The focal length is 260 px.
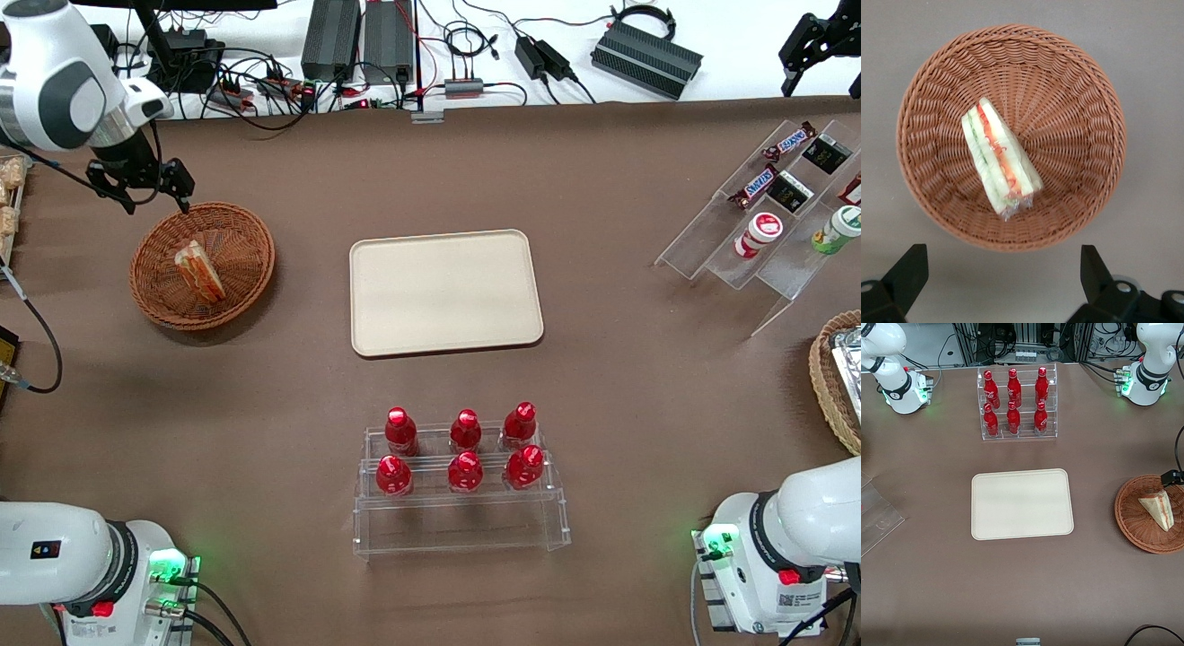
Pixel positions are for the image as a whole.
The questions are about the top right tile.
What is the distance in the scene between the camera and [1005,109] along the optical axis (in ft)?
1.171

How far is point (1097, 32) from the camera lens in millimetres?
347

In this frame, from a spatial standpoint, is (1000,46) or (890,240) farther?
(890,240)

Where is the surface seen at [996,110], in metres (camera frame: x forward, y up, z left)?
(0.334, 0.065, 0.033)

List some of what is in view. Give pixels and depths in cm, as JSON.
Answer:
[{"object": "sandwich", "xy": [1000, 159], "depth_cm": 28.9}, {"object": "round reddish-brown wicker basket", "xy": [1078, 87], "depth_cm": 33.7}]

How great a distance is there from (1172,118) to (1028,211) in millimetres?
252

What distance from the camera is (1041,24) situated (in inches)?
13.62

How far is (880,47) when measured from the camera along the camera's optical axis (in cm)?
35.6

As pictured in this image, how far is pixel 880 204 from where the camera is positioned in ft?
1.359

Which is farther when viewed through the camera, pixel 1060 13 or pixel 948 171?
pixel 948 171

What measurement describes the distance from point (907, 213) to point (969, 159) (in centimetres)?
14.2

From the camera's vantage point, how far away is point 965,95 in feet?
1.171

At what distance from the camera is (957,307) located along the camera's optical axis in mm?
463

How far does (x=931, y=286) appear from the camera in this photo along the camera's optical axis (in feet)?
1.484

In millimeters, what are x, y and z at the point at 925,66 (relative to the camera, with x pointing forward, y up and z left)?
(308, 111, 114)

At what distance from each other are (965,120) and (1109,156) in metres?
0.194

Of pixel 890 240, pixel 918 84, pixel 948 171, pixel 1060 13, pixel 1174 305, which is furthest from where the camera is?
pixel 890 240

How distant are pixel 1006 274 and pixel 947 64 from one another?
341mm
